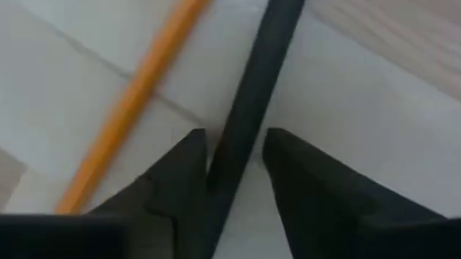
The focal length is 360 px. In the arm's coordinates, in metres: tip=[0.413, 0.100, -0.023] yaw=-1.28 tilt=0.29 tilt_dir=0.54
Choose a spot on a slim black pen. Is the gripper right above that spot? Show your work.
Slim black pen: at (266, 55)
Where the gripper would land: (242, 140)
Error right in the image ≈ 0.006 m
Error up in the image ≈ 0.026 m
Image right, in the arm's axes = (cos(yaw), sin(yaw)) = (cos(-1.28), sin(-1.28)) = (0.287, -0.958)
Image up, in the arm's axes = (-sin(yaw), cos(yaw)) = (0.958, 0.287)
Move = error right * image right + error up * image up = 0.006 * (0.287, -0.958) + 0.026 * (0.958, 0.287) = (0.027, 0.002) m
Goal = tip + move = (0.413, 0.100) + (0.027, 0.002) = (0.440, 0.102) m
Length of the move = sqrt(0.027^2 + 0.002^2) = 0.027 m
Lined up (within 0.02 m)? 0.027 >= 0.02, so no
